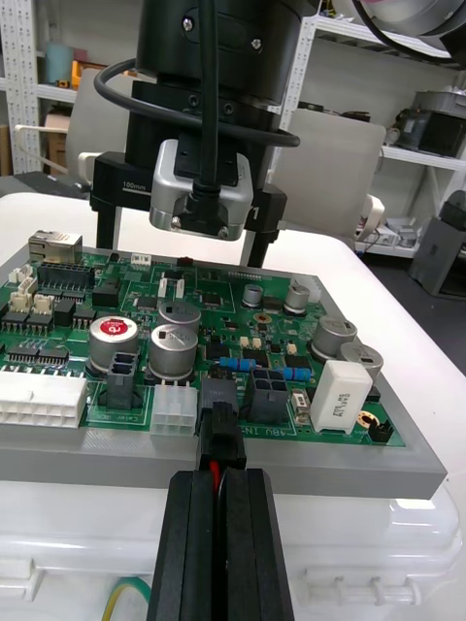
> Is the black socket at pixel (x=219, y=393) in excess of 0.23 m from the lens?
no
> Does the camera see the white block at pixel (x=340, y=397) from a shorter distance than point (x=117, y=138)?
yes
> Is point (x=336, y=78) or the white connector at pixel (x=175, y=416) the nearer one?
the white connector at pixel (x=175, y=416)
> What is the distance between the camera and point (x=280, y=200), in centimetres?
22.9 cm
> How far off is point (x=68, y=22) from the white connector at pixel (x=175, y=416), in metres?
2.895 m
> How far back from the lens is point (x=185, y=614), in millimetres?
67 mm
